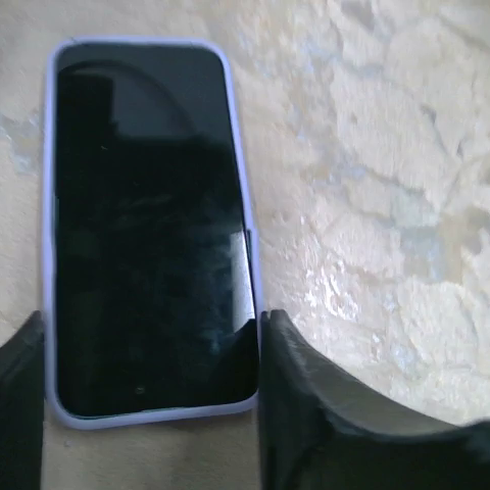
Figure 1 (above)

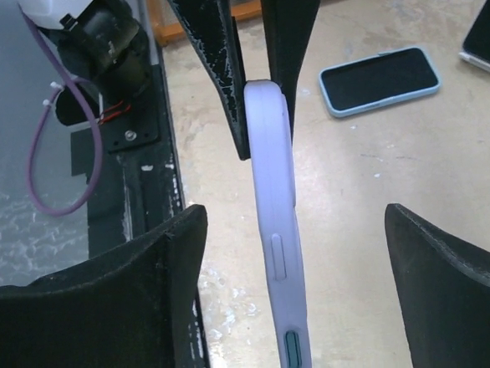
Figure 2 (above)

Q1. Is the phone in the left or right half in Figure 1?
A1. Left.

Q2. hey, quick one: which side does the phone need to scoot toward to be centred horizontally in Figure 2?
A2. Left.

